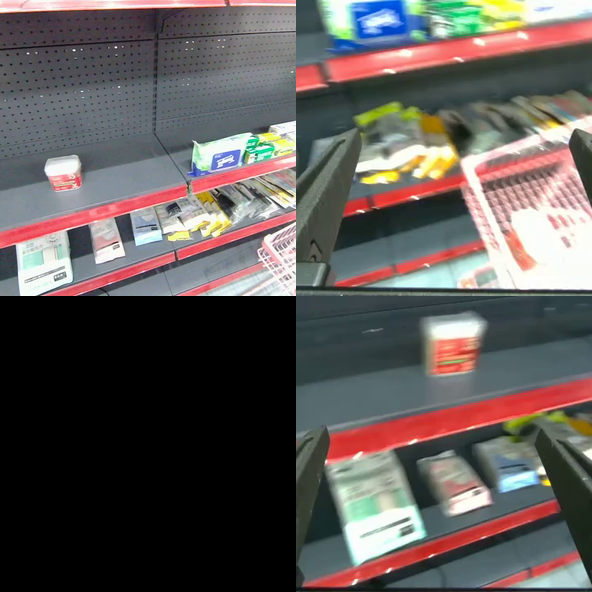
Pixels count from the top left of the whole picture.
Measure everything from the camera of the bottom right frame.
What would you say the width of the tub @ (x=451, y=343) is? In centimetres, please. 9.4 cm
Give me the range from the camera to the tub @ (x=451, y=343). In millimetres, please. 429 mm
